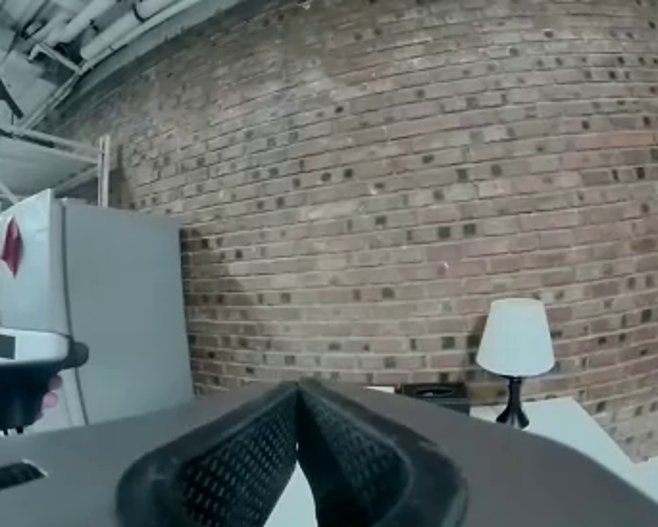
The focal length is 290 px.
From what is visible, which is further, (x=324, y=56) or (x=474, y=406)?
(x=324, y=56)

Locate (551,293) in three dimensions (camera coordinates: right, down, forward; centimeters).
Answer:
(71.1, 10.8, 82.7)

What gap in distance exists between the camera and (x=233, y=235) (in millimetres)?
1109

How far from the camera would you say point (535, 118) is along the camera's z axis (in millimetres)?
805

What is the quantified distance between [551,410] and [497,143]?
864mm

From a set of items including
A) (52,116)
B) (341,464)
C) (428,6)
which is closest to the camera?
(341,464)

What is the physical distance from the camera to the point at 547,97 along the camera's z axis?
0.786 metres

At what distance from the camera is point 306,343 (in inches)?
41.12

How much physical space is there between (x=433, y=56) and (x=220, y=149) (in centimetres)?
92.1

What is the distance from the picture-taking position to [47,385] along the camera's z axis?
182 mm

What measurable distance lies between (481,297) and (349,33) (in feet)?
3.581

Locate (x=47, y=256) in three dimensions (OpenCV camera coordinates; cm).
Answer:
(-75.1, 0.1, 58.0)

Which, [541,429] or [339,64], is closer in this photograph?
[541,429]

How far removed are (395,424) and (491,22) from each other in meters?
1.328

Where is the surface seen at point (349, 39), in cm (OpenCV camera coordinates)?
(9.6, -87.4, 95.1)

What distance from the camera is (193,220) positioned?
1161 millimetres

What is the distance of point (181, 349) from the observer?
42.32 inches

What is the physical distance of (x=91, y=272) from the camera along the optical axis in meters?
0.710

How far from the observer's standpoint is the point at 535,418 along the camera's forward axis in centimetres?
74.7

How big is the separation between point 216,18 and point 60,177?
4.299ft

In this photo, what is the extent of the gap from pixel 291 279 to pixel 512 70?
1.099 m

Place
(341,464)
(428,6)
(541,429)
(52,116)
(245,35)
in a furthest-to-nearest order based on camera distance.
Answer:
1. (52,116)
2. (245,35)
3. (428,6)
4. (541,429)
5. (341,464)

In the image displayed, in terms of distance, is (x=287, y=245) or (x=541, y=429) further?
(x=287, y=245)
